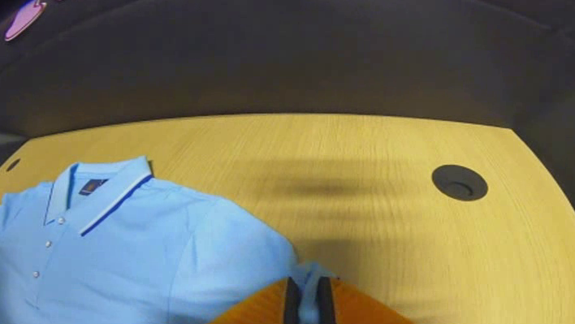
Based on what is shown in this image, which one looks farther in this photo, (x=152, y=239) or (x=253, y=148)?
(x=253, y=148)

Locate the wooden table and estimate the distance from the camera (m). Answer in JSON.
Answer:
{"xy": [435, 271], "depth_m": 0.133}

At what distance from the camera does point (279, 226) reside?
0.178 meters

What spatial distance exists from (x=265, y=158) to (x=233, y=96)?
14.7 centimetres

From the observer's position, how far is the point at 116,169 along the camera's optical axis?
23.8 cm

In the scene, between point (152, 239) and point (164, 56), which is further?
point (164, 56)

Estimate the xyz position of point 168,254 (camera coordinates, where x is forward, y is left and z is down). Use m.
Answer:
(0.152, 0.089, 0.073)

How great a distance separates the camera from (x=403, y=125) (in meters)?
0.292

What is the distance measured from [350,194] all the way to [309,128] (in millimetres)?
118

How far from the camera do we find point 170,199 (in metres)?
0.197

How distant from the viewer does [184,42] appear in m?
0.244

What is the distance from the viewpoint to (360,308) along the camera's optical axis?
0.287 ft

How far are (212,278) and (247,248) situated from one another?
35 millimetres

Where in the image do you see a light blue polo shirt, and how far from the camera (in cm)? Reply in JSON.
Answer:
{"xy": [110, 255], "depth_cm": 14.6}

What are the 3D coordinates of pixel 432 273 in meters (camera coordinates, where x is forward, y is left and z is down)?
(0.132, -0.102, 0.086)

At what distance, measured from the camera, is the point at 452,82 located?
26.2 centimetres

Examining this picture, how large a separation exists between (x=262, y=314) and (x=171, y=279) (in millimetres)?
86

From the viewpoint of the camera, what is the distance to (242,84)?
1.030 feet

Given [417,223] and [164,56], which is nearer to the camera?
[417,223]
